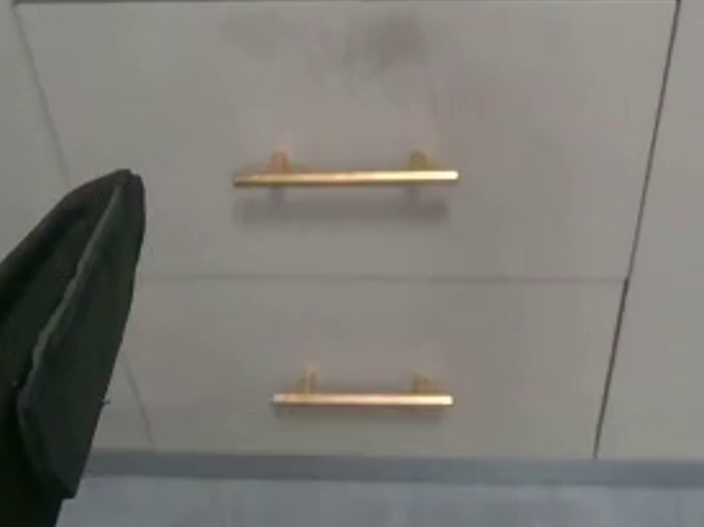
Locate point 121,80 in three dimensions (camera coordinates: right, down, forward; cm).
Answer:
(-15.2, -12.2, 55.5)

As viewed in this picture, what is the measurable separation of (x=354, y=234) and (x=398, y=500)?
356 millimetres

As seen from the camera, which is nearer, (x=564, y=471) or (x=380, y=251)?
(x=380, y=251)

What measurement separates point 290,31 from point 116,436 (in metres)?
0.474

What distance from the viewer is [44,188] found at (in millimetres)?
623

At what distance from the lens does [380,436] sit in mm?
806

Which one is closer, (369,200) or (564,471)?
(369,200)

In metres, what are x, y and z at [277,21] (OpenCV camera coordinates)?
(-0.046, -0.152, 0.519)

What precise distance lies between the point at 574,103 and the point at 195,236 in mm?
298

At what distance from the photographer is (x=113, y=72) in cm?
55.1

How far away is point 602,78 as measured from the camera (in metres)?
0.531

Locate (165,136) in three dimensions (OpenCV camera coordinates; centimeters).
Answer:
(-12.9, -8.9, 58.3)

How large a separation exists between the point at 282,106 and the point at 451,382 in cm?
30.7

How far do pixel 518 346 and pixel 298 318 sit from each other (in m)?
0.186

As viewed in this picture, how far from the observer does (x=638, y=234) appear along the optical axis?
61.7cm

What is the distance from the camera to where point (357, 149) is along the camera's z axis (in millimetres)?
580

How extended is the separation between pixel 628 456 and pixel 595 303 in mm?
223

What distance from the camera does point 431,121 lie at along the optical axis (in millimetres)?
562

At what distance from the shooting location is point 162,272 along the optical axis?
0.673 m

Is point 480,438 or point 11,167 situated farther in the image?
point 480,438

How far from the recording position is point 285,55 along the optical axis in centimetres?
53.4
